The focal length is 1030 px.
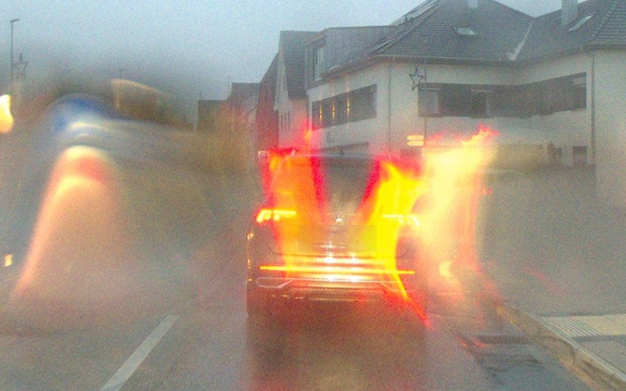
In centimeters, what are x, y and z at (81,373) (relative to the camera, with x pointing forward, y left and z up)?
(769, 170, -124)

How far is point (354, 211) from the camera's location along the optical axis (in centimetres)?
956

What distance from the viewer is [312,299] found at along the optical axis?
9.47m

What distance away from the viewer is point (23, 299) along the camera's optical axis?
1111 cm

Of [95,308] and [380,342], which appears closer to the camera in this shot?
[380,342]

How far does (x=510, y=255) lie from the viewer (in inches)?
686

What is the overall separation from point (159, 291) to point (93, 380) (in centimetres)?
383

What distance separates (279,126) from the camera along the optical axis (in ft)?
239

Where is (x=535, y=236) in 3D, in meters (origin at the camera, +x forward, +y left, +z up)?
(21.42, -4.65, -0.80)

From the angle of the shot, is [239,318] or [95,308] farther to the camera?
[95,308]

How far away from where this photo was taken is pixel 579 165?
48769 mm

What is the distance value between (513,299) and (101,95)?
4.91 metres

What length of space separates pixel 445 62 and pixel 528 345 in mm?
46685

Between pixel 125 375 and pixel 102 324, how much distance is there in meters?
2.48

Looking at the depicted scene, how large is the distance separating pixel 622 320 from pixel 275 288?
10.4ft

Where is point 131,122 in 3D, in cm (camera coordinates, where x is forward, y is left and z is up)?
(1091, 190, 73)

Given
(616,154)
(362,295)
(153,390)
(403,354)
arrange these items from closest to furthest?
(153,390) < (403,354) < (362,295) < (616,154)

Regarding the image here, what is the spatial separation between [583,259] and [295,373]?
9.34m

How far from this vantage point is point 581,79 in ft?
164

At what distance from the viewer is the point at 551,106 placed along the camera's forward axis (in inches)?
2118

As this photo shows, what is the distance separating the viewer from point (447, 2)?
204 feet

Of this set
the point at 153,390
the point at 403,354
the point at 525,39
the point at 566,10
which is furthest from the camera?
the point at 525,39

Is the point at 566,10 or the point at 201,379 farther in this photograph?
the point at 566,10
